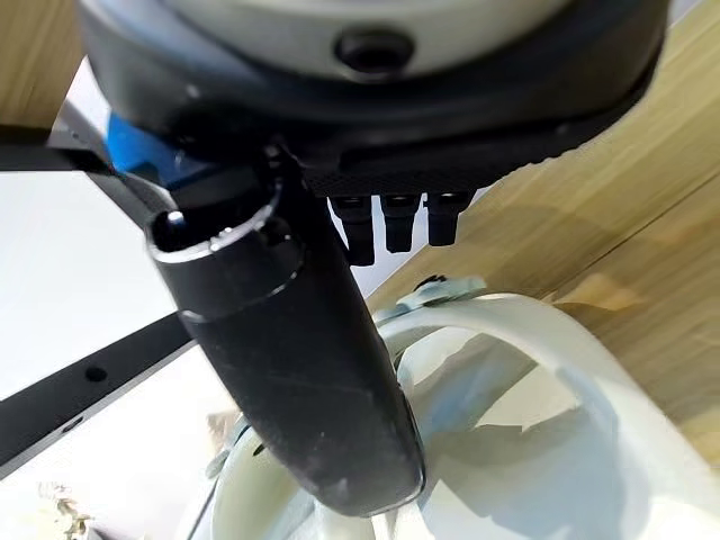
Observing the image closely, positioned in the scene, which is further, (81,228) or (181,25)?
(81,228)

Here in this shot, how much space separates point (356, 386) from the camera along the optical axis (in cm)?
6.8

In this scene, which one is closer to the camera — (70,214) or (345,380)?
(345,380)

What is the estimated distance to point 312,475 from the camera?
78 mm

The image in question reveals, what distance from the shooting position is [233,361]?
0.198 feet

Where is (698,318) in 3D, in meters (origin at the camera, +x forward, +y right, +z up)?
(0.138, 0.140, -0.015)

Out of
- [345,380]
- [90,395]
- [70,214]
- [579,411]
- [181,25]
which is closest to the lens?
[181,25]

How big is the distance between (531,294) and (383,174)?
16.3cm

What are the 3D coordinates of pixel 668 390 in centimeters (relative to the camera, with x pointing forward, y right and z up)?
(13.0, 11.9, -4.2)

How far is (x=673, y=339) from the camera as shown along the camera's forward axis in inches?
5.57

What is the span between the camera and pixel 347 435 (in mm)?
74

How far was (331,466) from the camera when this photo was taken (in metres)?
0.08

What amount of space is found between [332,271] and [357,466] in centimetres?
4.8

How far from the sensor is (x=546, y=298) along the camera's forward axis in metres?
0.19

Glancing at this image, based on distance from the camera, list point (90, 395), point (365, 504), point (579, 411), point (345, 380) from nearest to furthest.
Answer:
point (345, 380) < point (365, 504) < point (579, 411) < point (90, 395)

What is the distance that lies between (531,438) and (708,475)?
0.06 meters

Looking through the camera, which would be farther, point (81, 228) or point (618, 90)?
point (81, 228)

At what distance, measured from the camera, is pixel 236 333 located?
0.188ft

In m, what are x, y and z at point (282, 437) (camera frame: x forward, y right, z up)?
(0.071, -0.016, -0.032)

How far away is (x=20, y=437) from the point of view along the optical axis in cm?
14.9

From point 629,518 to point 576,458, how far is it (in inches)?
1.26

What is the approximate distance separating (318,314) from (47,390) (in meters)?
0.19

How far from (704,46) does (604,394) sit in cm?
17.0
